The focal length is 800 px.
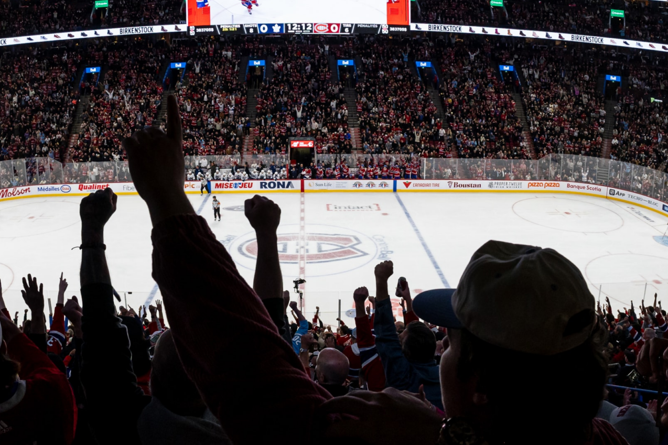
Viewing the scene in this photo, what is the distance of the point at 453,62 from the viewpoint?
44337 millimetres

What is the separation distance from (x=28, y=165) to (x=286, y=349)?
116 feet

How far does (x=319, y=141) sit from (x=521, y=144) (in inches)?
388

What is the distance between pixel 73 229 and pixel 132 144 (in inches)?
1126

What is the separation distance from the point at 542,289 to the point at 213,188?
3439 centimetres

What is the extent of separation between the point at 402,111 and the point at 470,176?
639 centimetres

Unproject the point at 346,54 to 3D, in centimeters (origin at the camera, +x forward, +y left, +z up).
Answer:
(4425, -68, 929)

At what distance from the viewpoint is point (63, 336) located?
9733mm

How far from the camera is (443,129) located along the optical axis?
3976 centimetres

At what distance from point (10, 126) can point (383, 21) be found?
1864 centimetres

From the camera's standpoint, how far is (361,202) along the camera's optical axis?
33810 millimetres

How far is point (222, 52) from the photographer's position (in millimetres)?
43744

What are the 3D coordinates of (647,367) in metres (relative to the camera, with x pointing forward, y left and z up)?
(2.55, -0.99, -0.46)

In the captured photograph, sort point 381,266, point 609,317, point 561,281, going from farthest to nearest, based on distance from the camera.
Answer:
point 609,317 → point 381,266 → point 561,281

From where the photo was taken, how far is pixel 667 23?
43.0m

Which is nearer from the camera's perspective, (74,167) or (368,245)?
(368,245)

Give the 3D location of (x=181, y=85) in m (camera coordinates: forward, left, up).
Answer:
(42.32, 8.18, 7.32)

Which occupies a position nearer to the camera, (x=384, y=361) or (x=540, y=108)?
(x=384, y=361)

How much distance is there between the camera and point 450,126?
40.1 metres

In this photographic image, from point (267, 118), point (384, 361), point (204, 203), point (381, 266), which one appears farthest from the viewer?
point (267, 118)

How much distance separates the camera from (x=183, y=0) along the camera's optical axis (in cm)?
4456

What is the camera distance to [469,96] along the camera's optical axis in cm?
4179
